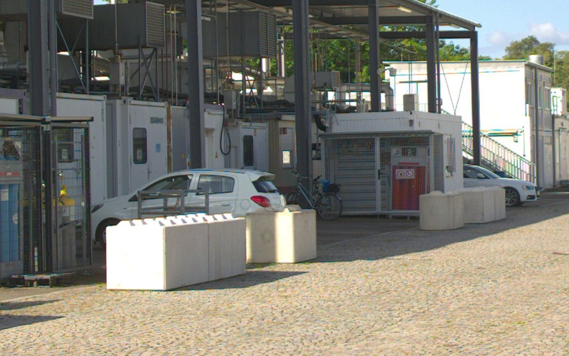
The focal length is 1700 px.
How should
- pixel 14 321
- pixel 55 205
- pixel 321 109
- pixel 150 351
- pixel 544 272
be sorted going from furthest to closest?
pixel 321 109 > pixel 544 272 > pixel 55 205 > pixel 14 321 > pixel 150 351

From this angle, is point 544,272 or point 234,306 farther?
point 544,272

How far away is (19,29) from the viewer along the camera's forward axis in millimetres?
37630

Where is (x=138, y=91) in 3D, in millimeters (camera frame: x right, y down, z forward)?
(-3397, -2004, 39421)

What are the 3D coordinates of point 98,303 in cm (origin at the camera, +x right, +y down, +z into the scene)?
(-215, 144, 1969)

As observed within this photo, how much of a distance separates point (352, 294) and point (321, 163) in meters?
24.0

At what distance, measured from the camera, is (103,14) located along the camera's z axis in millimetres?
36702

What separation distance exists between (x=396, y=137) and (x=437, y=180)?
1.58 meters

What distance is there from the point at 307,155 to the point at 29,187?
92.5 feet

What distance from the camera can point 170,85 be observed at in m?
41.0

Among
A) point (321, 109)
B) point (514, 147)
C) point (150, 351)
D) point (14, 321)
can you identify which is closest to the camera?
point (150, 351)

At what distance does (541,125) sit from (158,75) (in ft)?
100

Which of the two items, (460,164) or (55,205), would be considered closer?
(55,205)

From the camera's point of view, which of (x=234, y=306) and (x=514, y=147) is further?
(x=514, y=147)

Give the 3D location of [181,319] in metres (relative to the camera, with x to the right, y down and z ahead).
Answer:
(-1.08, 1.47, 17.83)

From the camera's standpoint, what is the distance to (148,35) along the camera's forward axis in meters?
40.2

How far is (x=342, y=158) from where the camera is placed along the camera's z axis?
45.3 m

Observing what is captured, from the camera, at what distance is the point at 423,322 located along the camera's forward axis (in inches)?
699

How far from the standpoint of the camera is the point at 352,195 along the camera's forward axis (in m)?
44.0

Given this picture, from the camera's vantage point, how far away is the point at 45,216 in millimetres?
23329

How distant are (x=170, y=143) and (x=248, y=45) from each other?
7.27 meters

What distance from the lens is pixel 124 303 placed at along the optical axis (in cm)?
1960

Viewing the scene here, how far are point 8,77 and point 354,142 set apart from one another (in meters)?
14.2
